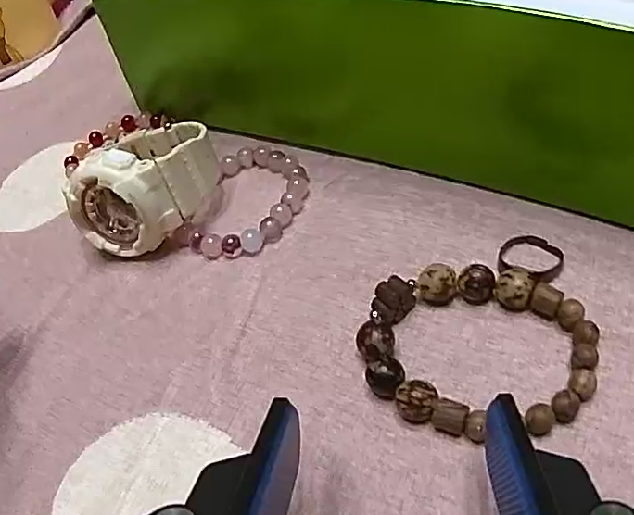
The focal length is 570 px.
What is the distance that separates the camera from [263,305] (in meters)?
0.187

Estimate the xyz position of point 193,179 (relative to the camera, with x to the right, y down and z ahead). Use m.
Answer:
(-0.046, -0.029, 0.207)

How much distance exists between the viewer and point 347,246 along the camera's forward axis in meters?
0.195

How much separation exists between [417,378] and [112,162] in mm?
126

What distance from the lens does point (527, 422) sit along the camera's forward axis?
135mm

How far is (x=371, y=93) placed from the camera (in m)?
0.193

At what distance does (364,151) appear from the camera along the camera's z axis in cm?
21.8

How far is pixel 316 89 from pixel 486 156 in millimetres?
67

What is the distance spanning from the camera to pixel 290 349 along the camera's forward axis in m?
0.173

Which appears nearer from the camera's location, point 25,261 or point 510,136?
point 510,136

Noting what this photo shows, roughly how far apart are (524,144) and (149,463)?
0.500 ft

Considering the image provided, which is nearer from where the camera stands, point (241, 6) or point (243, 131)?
point (241, 6)

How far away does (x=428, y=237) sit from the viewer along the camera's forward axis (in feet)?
0.624

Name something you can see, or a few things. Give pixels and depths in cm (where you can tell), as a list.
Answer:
- cream watch (136,204): 19.2 cm
- brown wooden bead bracelet (479,352)
- dark ring (532,255)
- open green box (461,93): 17.1 cm
- pale pink bead bracelet (266,213)

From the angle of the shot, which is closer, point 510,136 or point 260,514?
point 260,514

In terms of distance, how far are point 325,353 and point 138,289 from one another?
8.0 cm

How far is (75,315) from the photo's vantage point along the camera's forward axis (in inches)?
8.01

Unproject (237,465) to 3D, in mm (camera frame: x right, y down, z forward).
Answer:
(-15, 37, 99)
